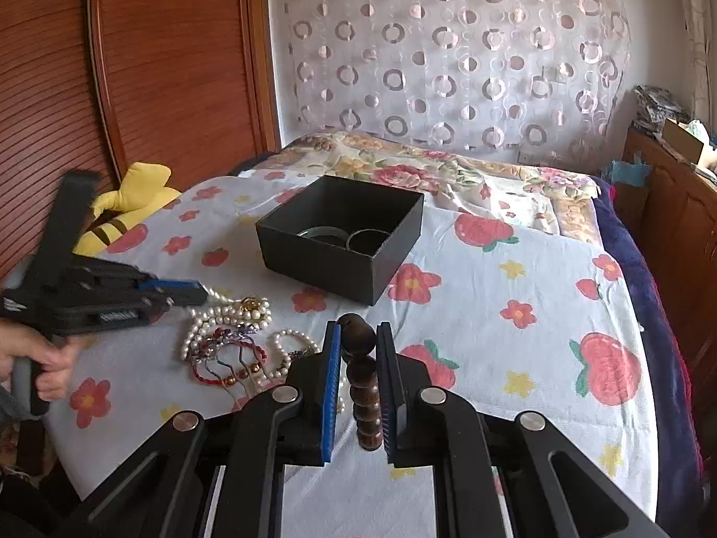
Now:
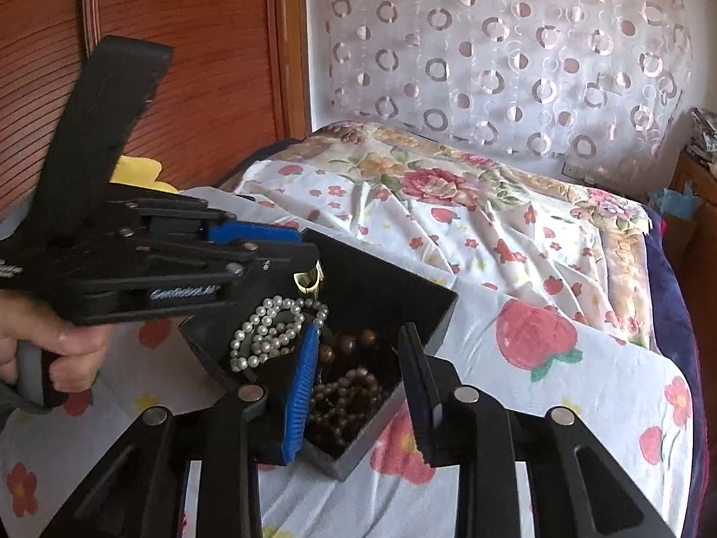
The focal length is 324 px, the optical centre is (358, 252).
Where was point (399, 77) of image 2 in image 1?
[360, 90]
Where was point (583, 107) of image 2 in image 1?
[531, 99]
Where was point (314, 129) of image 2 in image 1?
[285, 143]
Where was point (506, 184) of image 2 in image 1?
[463, 171]
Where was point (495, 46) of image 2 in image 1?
[446, 53]
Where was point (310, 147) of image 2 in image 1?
[288, 157]
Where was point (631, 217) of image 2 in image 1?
[579, 186]
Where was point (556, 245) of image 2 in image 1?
[511, 214]
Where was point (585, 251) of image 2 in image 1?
[538, 215]
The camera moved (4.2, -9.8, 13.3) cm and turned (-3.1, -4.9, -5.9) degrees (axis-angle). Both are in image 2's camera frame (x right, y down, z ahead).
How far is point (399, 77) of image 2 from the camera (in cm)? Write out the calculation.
Match in image 1: (360, 90)
Lens distortion: too large to triangulate
Estimated depth ≈ 177.6 cm
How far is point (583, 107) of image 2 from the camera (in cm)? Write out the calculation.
Match in image 1: (531, 99)
Lens distortion: too large to triangulate
Estimated depth ≈ 133.3 cm
